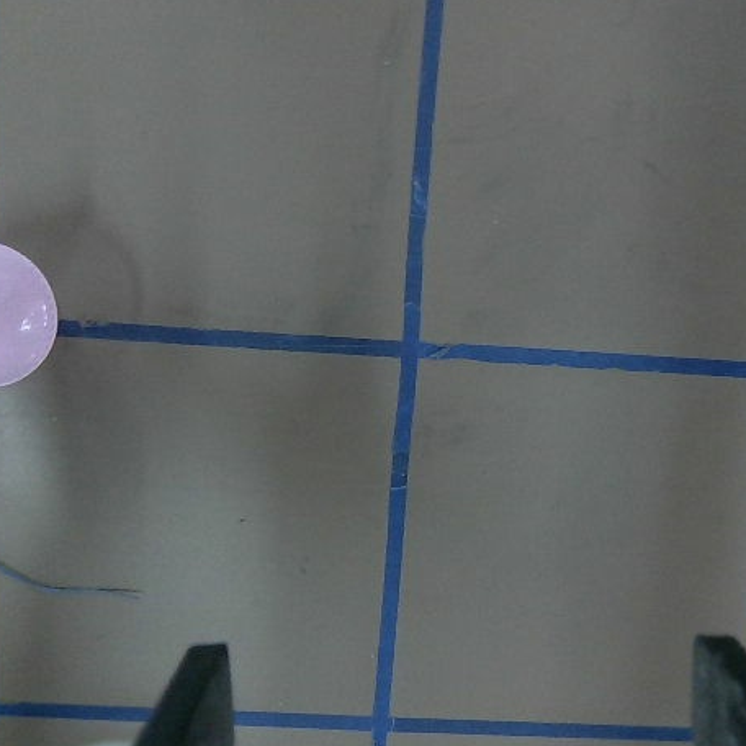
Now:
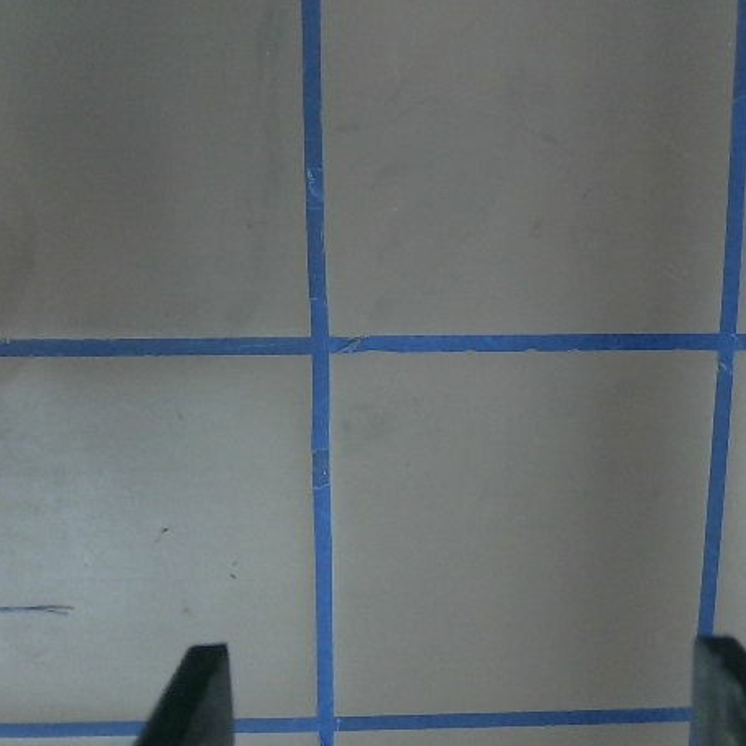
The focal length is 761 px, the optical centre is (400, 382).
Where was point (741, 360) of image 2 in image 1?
out of view
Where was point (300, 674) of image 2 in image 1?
[360, 673]
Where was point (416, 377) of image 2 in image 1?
[500, 387]
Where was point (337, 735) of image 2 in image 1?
[391, 735]
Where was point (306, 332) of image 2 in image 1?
[398, 336]
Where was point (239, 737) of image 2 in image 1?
[295, 731]
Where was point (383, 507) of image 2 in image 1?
[457, 513]
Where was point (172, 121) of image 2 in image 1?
[286, 121]
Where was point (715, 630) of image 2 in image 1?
out of view
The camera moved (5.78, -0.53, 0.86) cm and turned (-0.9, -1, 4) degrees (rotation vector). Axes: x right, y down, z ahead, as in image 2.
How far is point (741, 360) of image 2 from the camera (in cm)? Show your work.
Same point in image 1: out of view, so can't triangulate
Depth ≈ 44.8 cm
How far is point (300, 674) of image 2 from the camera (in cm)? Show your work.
Same point in image 1: (360, 673)
Lens distortion: small
Corrected for the turn = (360, 673) rotated by (0.9, 1, -4) degrees = (393, 661)
Shift in x = 393 - 300 = 93 px
Pixels from centre = 393 - 400 = -7 px
Depth = (focal length × move right - pixels from centre × move ahead) / shift = (761 × 5.78 - (-7) × 0.86) / 93 = (4398.58 - (-6.02)) / 93 = 4404.6 / 93 = 47.4 cm
